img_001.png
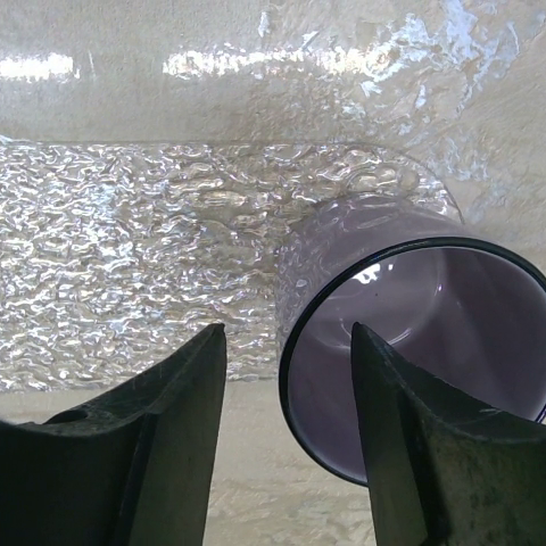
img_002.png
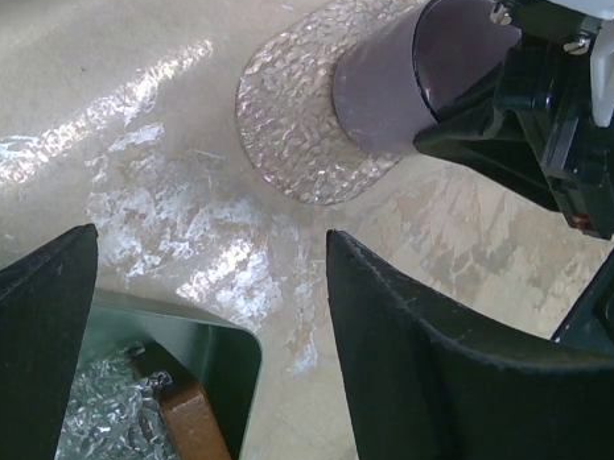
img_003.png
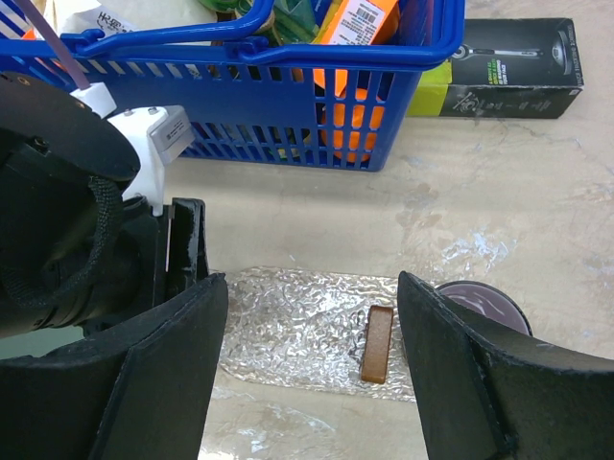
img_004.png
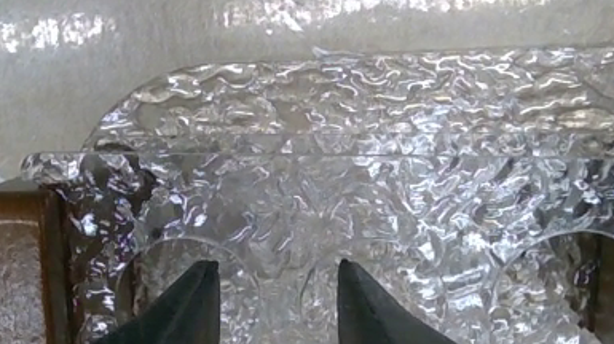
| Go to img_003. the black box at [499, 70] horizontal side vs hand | right |
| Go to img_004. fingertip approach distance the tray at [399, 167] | 17 mm |
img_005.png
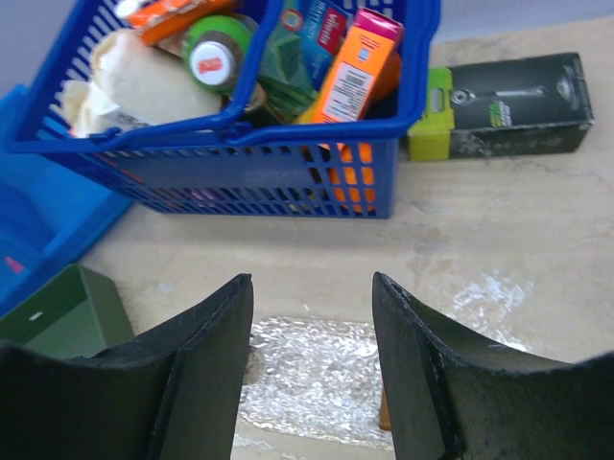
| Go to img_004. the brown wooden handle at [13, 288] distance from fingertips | 60 mm |
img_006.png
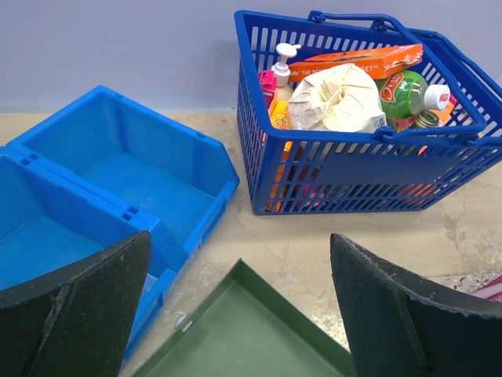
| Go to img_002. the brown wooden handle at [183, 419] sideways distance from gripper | 14 mm to the left |
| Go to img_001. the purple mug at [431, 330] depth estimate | 205 mm |
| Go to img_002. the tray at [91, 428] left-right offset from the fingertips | 68 mm to the left |
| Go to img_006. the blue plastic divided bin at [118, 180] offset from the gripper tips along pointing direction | 249 mm |
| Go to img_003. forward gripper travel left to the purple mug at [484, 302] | 66 mm |
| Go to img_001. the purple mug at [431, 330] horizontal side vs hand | right |
